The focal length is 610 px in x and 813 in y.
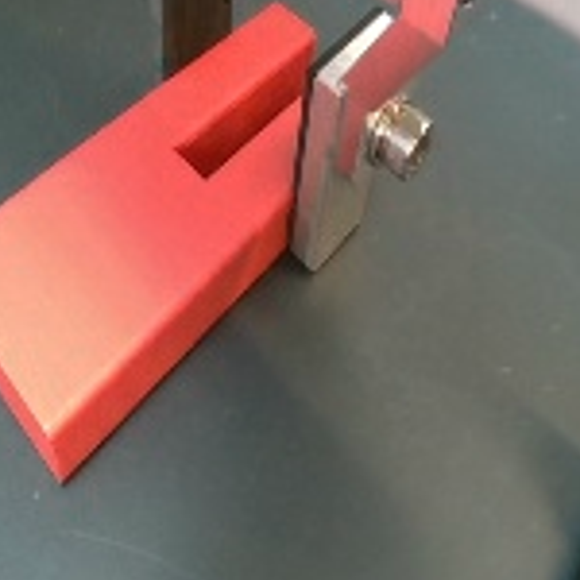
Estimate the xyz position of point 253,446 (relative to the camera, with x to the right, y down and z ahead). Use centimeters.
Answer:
(-0.7, 2.3, 11.8)

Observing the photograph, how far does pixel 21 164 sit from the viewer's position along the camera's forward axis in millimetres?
143

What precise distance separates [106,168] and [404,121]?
0.062 m

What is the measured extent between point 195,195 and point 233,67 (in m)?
0.034

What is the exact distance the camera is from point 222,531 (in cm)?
10.9

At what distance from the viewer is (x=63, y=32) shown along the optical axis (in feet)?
0.553

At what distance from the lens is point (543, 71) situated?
18.9 cm

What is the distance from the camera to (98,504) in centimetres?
10.8

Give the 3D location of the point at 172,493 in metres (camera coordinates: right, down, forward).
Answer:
(-0.022, 0.028, 0.111)

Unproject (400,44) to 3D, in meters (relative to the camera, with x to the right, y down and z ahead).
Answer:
(0.020, -0.035, 0.117)

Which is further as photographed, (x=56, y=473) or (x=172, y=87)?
(x=172, y=87)

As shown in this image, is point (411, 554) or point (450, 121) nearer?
point (411, 554)

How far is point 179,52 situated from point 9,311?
0.224ft

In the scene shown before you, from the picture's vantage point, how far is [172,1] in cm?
13.6

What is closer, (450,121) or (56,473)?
(56,473)

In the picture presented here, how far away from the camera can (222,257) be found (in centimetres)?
12.1

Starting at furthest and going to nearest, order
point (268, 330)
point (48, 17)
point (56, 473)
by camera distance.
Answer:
point (48, 17) → point (268, 330) → point (56, 473)

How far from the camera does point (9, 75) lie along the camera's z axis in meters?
0.158

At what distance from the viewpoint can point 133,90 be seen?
161mm

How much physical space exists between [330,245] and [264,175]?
0.064ft

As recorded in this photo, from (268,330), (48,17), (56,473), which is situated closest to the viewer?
(56,473)

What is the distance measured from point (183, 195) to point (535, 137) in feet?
0.335
